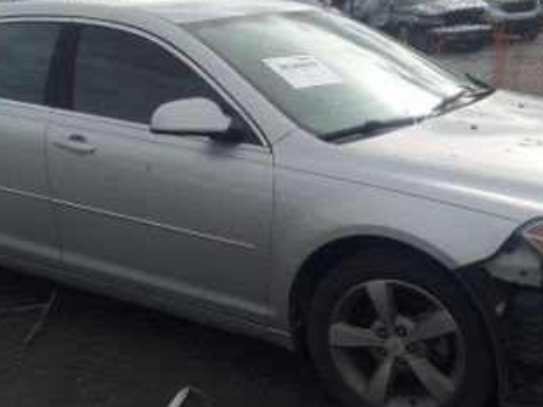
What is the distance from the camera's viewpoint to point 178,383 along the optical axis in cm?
352

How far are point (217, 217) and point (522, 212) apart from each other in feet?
3.90

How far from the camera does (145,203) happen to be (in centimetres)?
345

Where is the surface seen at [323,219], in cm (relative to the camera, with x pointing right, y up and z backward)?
(19, -6, -298)

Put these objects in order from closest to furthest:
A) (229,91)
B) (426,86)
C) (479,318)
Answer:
(479,318)
(229,91)
(426,86)

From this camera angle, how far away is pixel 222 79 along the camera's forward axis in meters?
3.34

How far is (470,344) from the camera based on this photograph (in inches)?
109

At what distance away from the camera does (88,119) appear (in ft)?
12.1

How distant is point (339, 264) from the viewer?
3.01 m

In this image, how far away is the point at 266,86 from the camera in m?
3.35

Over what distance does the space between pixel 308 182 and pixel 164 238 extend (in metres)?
0.74

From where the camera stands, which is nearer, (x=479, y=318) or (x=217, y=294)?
(x=479, y=318)

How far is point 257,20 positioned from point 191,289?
4.34 ft

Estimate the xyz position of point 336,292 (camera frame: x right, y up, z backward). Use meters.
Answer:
(0.24, -0.33, -3.01)

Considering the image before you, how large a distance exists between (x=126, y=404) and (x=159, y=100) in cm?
127

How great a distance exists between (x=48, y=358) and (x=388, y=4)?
1197 cm

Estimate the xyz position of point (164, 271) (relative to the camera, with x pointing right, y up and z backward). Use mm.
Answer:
(-451, -288, -3495)

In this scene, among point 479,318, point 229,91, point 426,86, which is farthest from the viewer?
point 426,86

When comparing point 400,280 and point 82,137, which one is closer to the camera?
point 400,280

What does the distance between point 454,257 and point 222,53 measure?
136 cm

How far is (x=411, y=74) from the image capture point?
3975 mm

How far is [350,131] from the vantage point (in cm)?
324

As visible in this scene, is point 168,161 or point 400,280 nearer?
point 400,280
